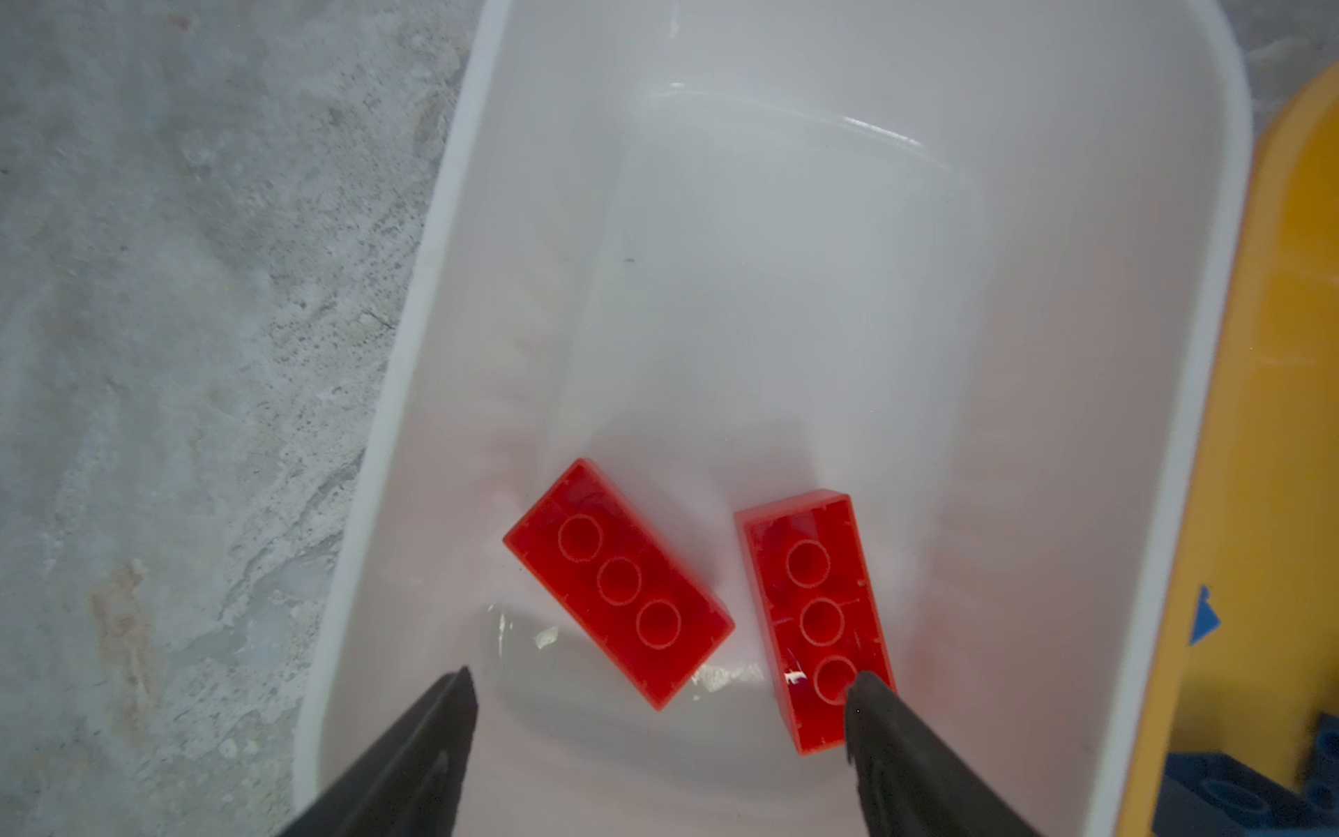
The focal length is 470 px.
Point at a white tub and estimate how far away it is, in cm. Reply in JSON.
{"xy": [839, 245], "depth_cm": 15.8}
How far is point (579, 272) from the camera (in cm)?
15.9
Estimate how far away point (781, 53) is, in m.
0.143
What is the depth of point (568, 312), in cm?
15.9
